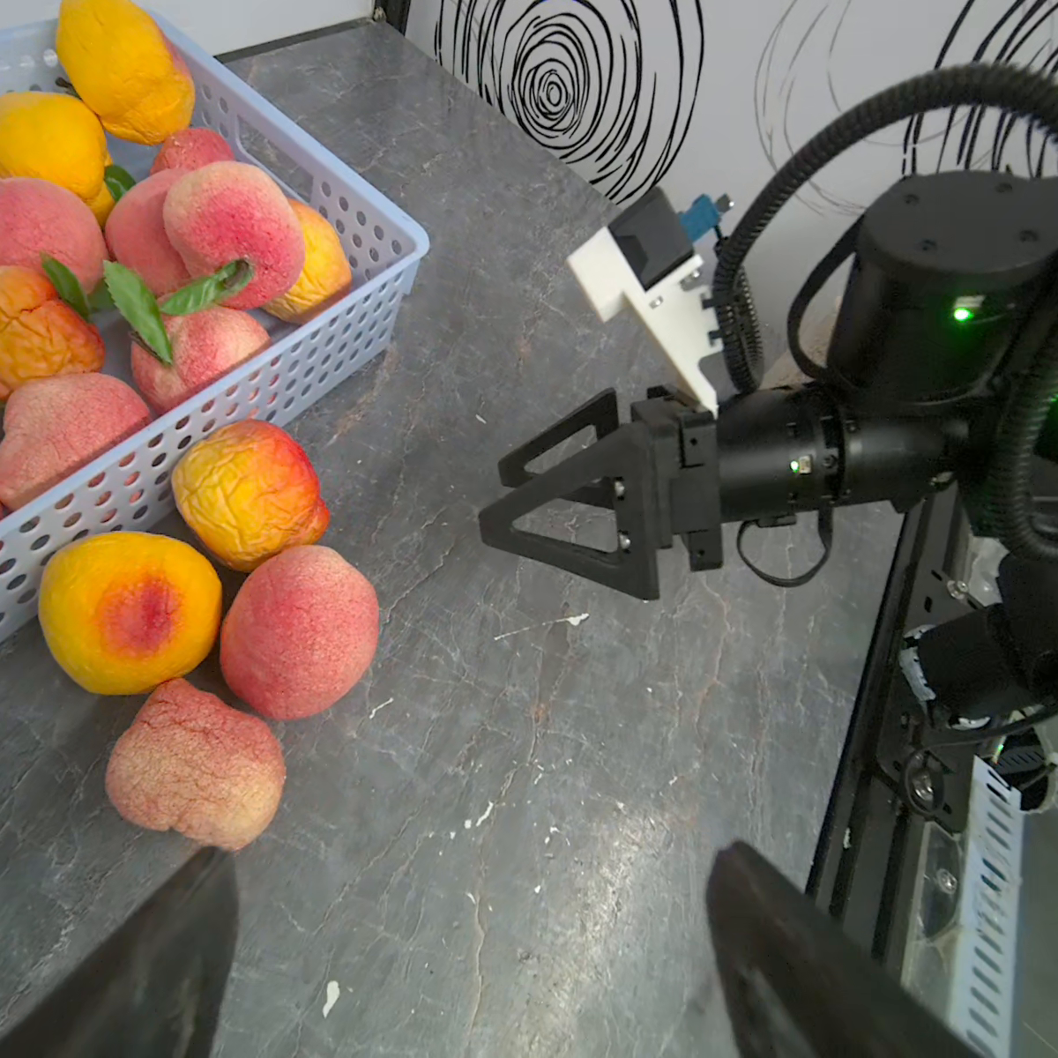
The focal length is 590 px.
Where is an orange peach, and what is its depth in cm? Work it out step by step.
Pixel: (197, 769)
Edge pixels: (123, 734), (275, 810)
Size in the image = sqrt((275 - 123)^2 + (810 - 734)^2) = 170 px
Actual size ≈ 6.5 cm
Depth = focal length * actual size / size in the image = 590 * 6.5 / 170 = 22.6 cm
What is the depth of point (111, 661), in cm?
23.8
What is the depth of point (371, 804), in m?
0.292
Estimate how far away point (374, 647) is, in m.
0.280
